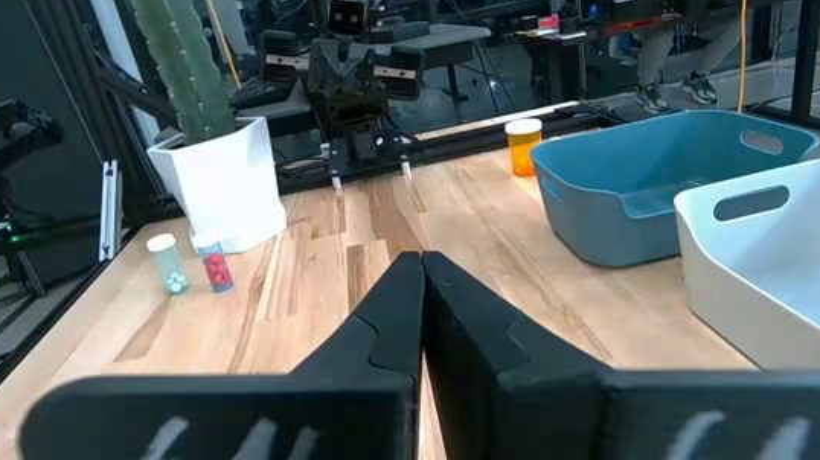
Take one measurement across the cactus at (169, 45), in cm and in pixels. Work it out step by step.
True size ~ 6.4 cm
Endpoints: (151, 53), (203, 32)
Size in the image = sqrt((203 - 151)**2 + (53 - 32)**2) = 56 px
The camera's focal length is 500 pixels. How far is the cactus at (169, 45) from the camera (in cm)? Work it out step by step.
Depth = focal length * true size / size in the image = 500 * 6.4 / 56 = 57.1 cm
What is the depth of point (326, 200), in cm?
70.0
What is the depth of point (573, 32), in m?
2.38
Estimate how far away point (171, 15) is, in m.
0.55
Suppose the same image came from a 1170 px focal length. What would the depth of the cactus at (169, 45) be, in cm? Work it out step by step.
Depth = focal length * true size / size in the image = 1170 * 6.4 / 56 = 133.7 cm
